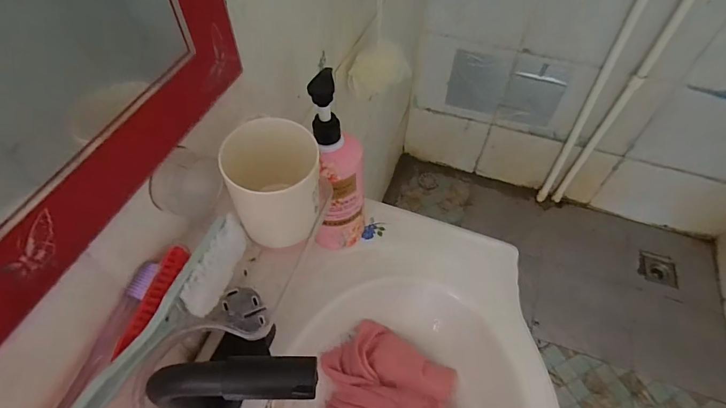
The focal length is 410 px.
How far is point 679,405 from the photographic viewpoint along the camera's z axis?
45.82 inches

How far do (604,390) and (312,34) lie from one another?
127.6 centimetres

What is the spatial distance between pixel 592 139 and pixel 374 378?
117.7 cm

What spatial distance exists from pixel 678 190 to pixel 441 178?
31.50 inches

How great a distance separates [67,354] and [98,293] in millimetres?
47

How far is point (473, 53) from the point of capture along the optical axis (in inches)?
50.56

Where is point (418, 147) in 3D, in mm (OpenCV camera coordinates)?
(223, -227, 1625)

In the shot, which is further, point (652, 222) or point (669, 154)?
point (652, 222)

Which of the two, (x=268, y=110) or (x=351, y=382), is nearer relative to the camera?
(x=268, y=110)

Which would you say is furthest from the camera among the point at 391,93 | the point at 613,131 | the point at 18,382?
the point at 613,131

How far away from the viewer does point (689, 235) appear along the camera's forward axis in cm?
148.2

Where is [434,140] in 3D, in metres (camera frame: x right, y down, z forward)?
(0.278, -0.247, 1.575)

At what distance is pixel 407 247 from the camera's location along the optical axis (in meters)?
0.562

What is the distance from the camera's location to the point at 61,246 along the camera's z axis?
0.849 ft

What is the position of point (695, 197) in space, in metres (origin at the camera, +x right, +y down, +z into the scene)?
(1.125, -0.021, 1.375)

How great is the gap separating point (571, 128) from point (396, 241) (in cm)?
103.2

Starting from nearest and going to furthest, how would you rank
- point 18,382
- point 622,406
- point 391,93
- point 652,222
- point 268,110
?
point 18,382, point 268,110, point 391,93, point 622,406, point 652,222

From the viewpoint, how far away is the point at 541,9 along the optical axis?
111.6cm

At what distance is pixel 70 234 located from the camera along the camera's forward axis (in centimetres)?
26.3

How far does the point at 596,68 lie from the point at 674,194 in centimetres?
60.0

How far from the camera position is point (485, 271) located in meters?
0.537

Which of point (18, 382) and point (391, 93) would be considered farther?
point (391, 93)

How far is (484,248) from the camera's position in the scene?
550mm
